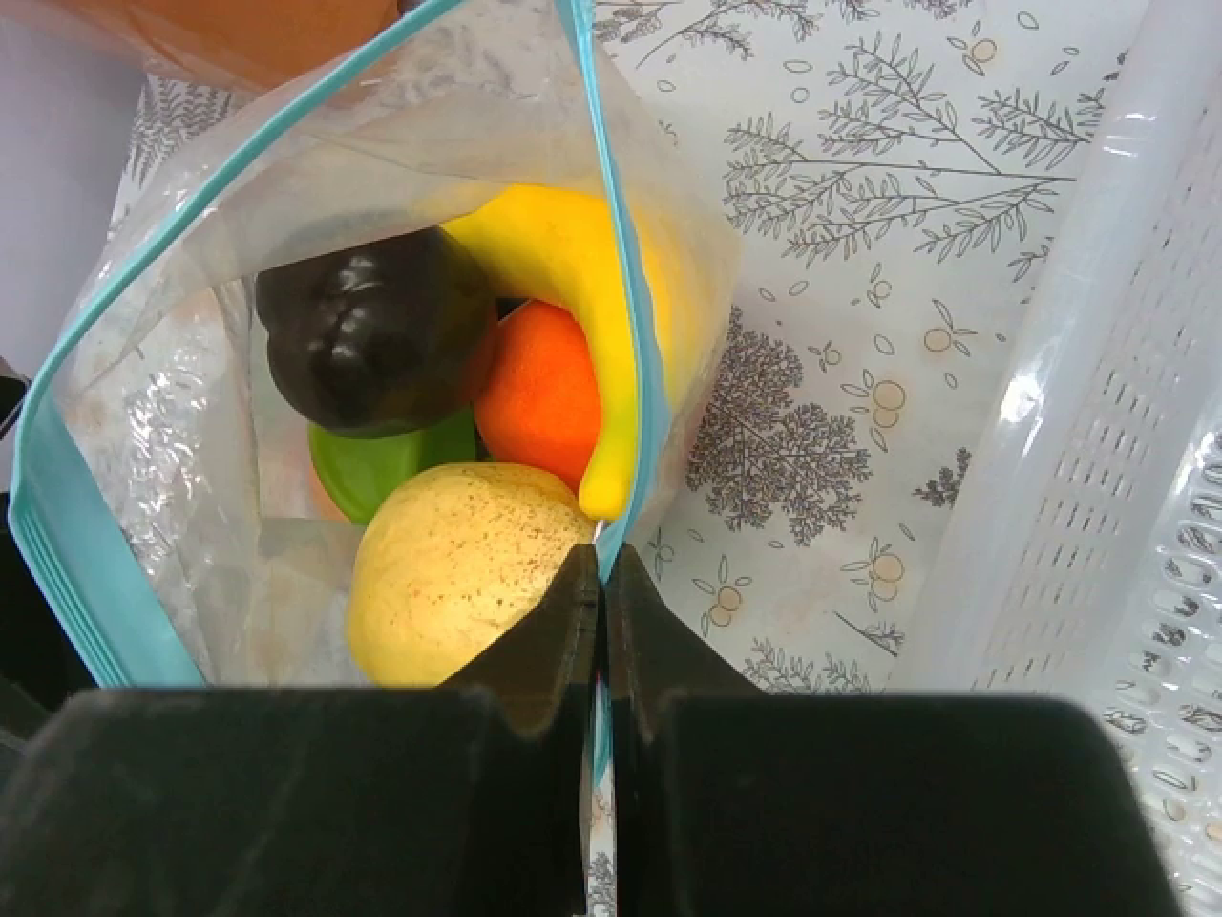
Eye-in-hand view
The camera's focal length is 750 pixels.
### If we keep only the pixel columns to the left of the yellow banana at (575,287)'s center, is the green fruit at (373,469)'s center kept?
yes

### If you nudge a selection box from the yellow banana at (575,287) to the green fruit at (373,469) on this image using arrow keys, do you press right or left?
left

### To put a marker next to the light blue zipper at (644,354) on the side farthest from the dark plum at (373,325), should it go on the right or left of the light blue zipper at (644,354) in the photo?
right

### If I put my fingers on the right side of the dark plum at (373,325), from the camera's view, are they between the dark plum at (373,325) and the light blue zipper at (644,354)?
yes

